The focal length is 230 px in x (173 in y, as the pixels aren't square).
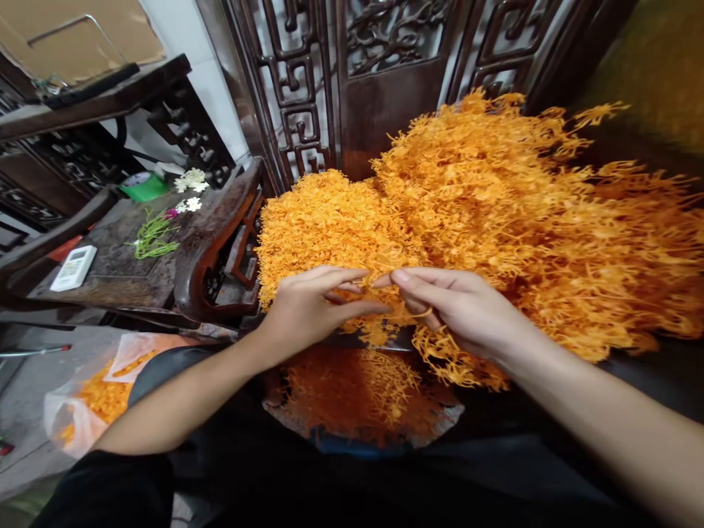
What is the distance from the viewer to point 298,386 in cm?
57.3

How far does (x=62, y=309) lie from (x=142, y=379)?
58.3cm

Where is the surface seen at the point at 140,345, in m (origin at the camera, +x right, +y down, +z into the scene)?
(-0.536, 0.282, 0.471)

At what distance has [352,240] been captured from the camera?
1.479ft

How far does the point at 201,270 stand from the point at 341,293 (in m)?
0.195

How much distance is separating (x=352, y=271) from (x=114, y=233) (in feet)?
1.871

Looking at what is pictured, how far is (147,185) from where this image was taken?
470mm

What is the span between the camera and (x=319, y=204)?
45.7 cm

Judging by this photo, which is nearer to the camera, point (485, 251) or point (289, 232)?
point (485, 251)

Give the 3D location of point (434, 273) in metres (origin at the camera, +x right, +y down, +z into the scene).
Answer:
(0.074, 0.012, 0.251)

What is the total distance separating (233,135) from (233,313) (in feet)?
1.980

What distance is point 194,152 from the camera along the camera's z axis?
0.382 meters

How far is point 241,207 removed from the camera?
1.348 ft

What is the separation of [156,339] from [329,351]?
46.3 centimetres

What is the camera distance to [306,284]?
212 mm

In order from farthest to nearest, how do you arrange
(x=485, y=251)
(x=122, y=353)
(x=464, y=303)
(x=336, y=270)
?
(x=122, y=353) > (x=485, y=251) > (x=336, y=270) > (x=464, y=303)

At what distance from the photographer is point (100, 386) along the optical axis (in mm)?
399

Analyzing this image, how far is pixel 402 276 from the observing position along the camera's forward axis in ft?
0.810

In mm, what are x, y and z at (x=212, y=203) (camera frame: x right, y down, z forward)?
(-305, -181, 450)

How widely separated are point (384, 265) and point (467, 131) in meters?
0.298

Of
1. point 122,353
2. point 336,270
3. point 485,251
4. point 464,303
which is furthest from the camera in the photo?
point 122,353

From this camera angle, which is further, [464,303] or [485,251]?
[485,251]

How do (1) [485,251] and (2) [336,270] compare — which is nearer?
(2) [336,270]
